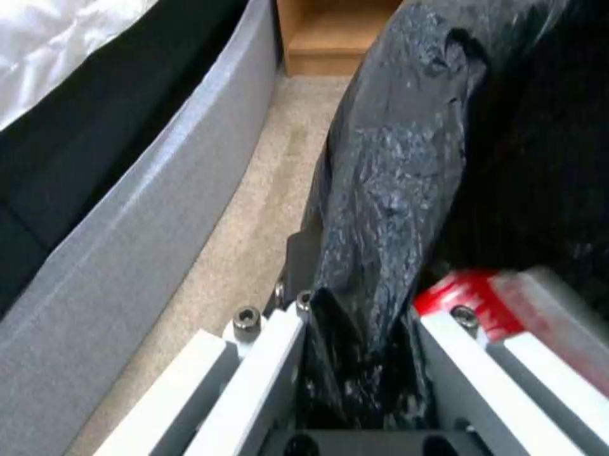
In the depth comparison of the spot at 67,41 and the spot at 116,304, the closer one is the spot at 67,41.
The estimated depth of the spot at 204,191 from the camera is 59.5 cm.
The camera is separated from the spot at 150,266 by 50.4 cm.
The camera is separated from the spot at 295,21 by 90.4 cm.
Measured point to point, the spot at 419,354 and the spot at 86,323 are 48.4 cm apart.
